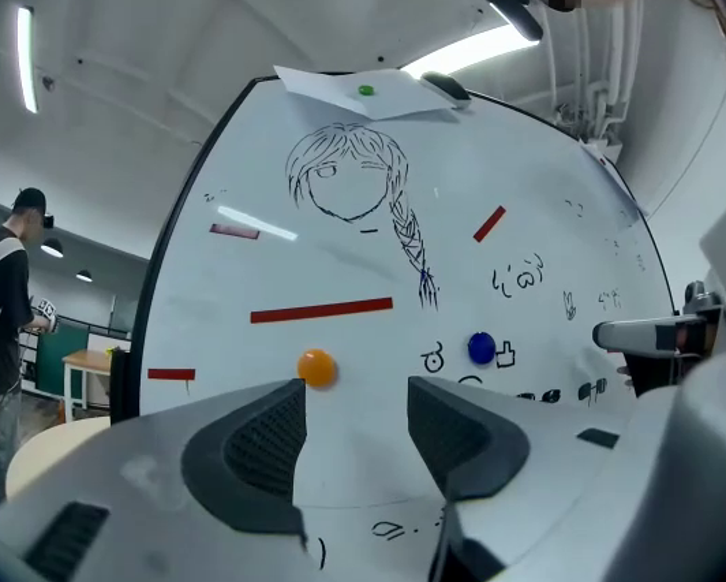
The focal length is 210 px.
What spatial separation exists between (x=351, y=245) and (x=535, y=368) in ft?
0.77

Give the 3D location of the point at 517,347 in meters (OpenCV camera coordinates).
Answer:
(0.159, 0.060, 0.182)

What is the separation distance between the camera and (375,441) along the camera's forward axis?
150mm

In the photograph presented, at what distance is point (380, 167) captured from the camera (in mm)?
232

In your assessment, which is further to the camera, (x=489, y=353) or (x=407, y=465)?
(x=489, y=353)

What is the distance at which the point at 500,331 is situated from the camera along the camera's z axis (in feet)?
0.61

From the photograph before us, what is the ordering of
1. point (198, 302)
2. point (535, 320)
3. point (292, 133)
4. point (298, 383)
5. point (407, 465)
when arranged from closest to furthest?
point (298, 383) → point (407, 465) → point (198, 302) → point (535, 320) → point (292, 133)

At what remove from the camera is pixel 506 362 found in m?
0.18

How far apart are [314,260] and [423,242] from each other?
112mm

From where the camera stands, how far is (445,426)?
0.220ft

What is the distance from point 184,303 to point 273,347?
107 millimetres

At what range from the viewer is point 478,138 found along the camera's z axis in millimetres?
277

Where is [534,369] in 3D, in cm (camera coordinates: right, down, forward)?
(18.0, 8.5, 17.6)

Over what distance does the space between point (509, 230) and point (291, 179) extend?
27.6cm

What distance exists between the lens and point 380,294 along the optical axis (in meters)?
0.19

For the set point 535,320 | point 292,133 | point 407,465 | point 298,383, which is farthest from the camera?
point 292,133

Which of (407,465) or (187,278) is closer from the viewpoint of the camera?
(407,465)

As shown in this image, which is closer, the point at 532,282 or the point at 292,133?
the point at 532,282

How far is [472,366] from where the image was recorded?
17.4 centimetres

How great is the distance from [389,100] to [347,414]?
1.525 ft

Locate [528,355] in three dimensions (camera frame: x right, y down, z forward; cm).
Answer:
(17.3, 7.0, 18.0)

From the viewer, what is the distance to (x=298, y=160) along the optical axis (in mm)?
227

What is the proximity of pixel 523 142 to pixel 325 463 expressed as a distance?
1.919ft
